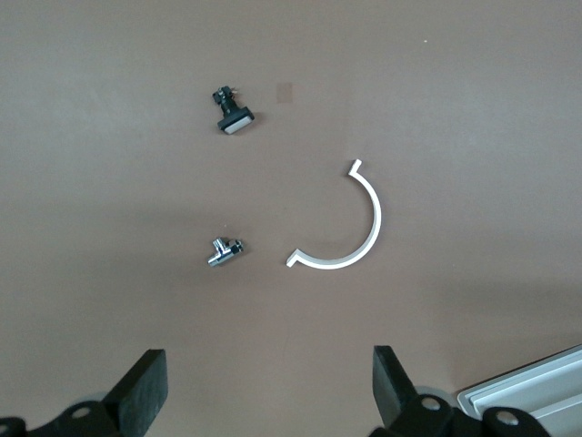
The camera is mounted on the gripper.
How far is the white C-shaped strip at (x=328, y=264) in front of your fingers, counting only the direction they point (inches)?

15.2

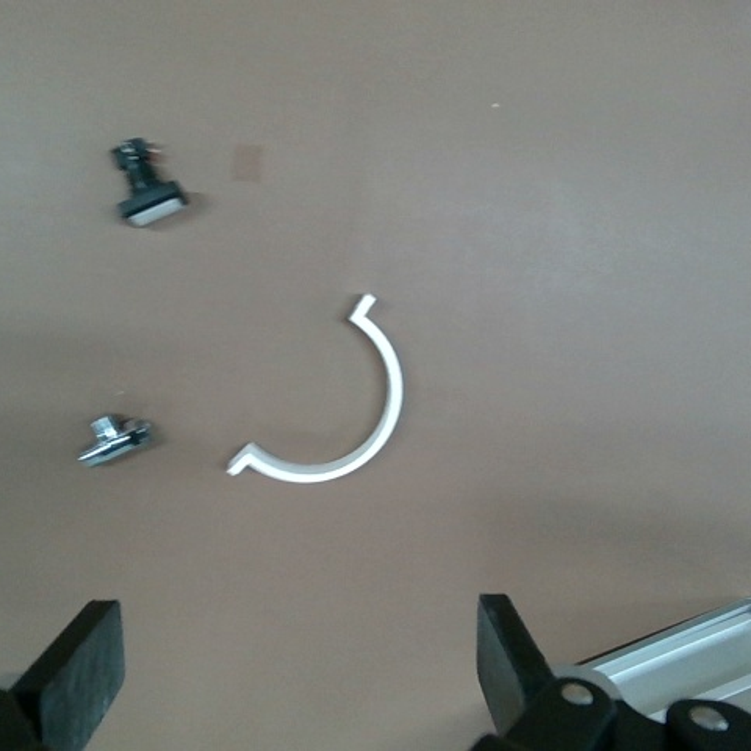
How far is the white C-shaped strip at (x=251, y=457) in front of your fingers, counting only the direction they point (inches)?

14.4

